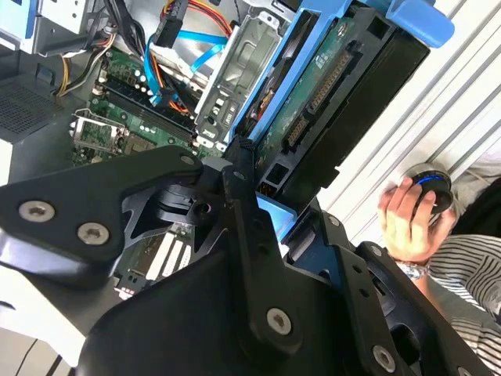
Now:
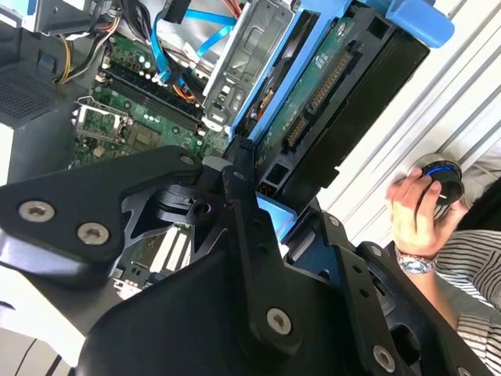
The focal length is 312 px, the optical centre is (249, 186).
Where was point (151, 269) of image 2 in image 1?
[147, 277]
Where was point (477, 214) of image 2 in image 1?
[470, 219]
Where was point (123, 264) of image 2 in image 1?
[120, 272]
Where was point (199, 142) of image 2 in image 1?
[194, 153]
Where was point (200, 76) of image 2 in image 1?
[195, 89]
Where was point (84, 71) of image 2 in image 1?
[82, 84]
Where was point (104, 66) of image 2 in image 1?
[101, 80]
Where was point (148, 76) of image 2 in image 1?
[143, 89]
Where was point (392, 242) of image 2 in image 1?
[385, 248]
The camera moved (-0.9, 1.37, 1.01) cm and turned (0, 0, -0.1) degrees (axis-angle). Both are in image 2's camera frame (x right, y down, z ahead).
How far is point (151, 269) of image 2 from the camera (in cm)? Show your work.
Match in image 1: (147, 277)
Lens distortion: small
With the camera's turn undone = (147, 277) rotated by (0, 0, 0.1) degrees = (147, 277)
Disparity in y = 277 - 269 = 8 px, too small to triangulate
Depth ≈ 45.0 cm
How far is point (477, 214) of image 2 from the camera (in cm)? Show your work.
Match in image 1: (470, 219)
Lens distortion: small
With the camera's turn undone = (470, 219) rotated by (0, 0, 0.1) degrees = (470, 219)
Disparity in x = 470 - 477 = -7 px, too small to triangulate
Depth ≈ 70.2 cm
